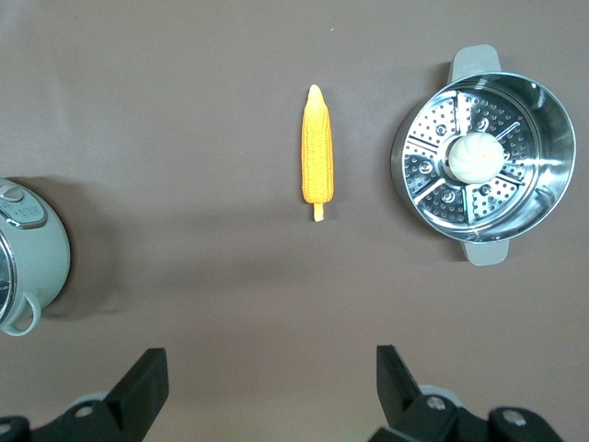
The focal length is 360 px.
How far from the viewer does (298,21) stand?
0.55 metres

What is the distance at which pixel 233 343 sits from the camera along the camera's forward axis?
641 millimetres

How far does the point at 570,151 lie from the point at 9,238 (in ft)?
2.62

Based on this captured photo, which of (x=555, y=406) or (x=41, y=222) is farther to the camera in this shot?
(x=555, y=406)

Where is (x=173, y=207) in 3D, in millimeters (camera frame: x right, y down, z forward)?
(-210, -25, 607)

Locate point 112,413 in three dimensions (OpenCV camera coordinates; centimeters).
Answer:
(-5.7, 5.9, 10.9)

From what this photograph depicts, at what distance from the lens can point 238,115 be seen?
57.5 cm

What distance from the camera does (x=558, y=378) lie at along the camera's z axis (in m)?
0.62

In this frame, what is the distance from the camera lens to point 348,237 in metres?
0.60

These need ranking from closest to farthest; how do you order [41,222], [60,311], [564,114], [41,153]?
[564,114], [41,222], [41,153], [60,311]

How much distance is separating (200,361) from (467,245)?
502mm

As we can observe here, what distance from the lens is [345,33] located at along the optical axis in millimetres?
545

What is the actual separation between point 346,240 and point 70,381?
0.59 m

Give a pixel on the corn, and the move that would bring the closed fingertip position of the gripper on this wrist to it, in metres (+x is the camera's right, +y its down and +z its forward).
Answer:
[317,157], offset (0.043, -0.159, 0.375)

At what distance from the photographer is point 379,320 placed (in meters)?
0.62

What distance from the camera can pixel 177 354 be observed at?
652 millimetres

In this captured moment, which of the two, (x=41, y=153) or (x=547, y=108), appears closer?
(x=547, y=108)

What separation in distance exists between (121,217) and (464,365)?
0.65 meters
